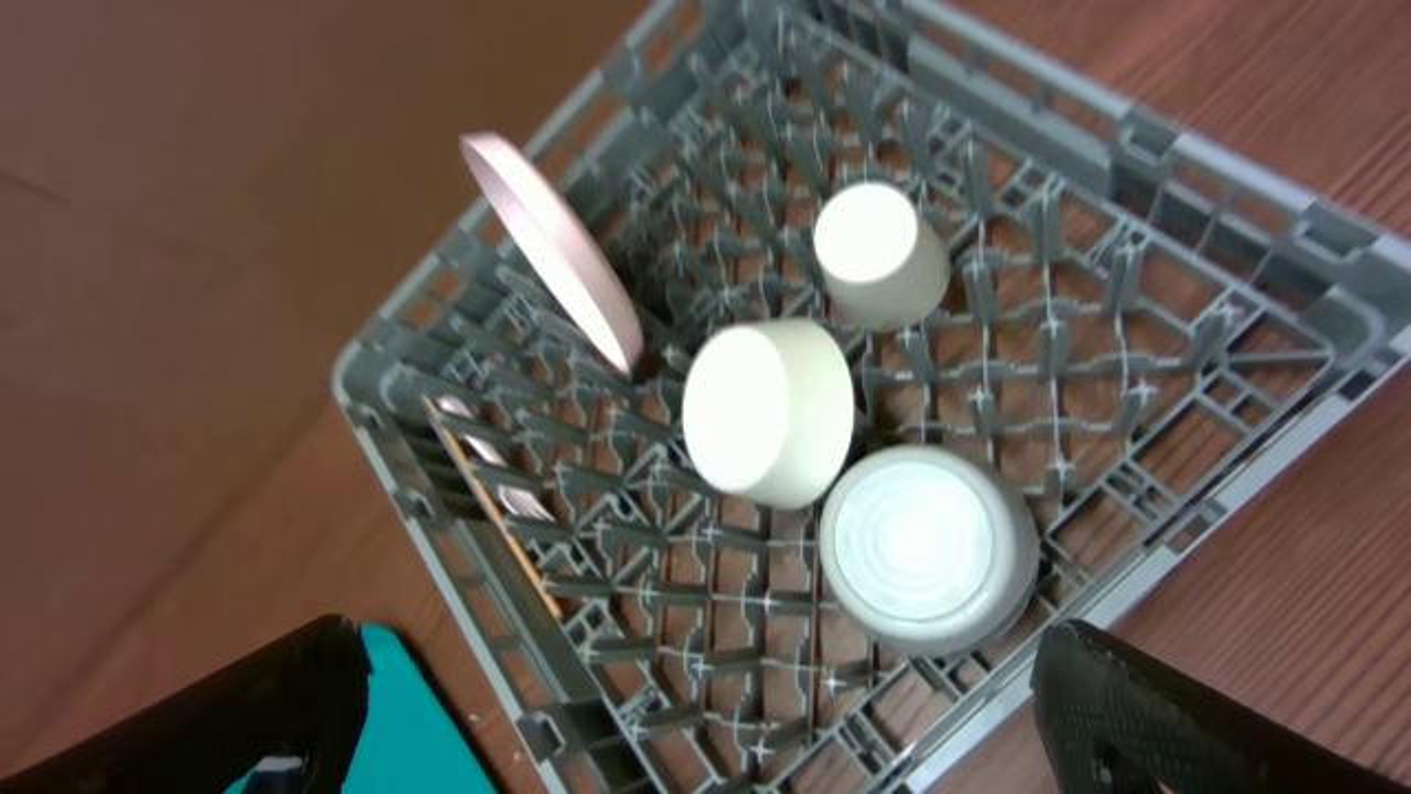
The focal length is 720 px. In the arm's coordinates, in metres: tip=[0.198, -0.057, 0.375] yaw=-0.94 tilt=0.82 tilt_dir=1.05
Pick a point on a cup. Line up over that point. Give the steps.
Cup: pixel (766, 404)
Where the gripper would land: (937, 628)
Offset right in the image ≈ -0.079 m
Offset up in the image ≈ 0.117 m
Image right, in the arm's axes = (cos(yaw), sin(yaw)) = (cos(-0.94), sin(-0.94)) = (0.590, -0.808)
Image up, in the arm's axes = (-sin(yaw), cos(yaw)) = (0.808, 0.590)
Move = offset right × image right + offset up × image up = -0.079 × (0.590, -0.808) + 0.117 × (0.808, 0.590) = (0.048, 0.133) m
New position = tip + move = (0.198, -0.057) + (0.048, 0.133) = (0.246, 0.076) m
Length of the move = √(0.048² + 0.133²) = 0.141 m
Already lined up (within 0.02 m)? 0.141 ≥ 0.02, so no
